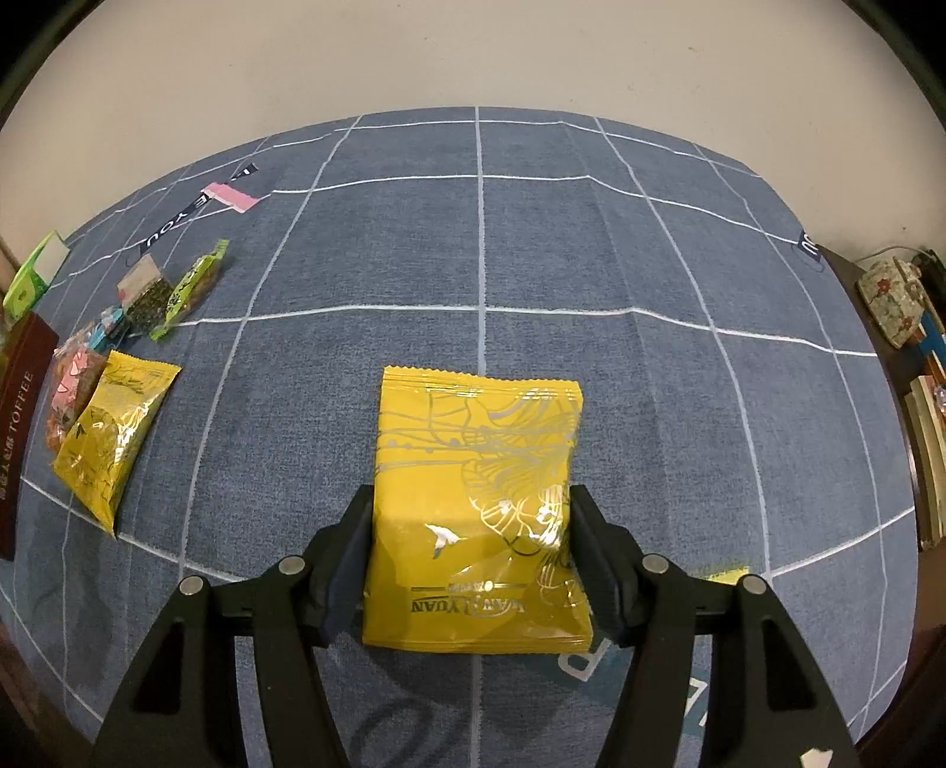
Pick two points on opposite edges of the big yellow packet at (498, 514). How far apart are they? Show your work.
True size ~ 5.7 cm
Opposite edges: (374, 507), (568, 519)
Size in pixels = sqrt((568 - 374)**2 + (519 - 507)**2) = 194 px
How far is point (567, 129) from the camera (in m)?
0.267
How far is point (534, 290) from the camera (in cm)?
16.7
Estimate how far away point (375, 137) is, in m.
0.259
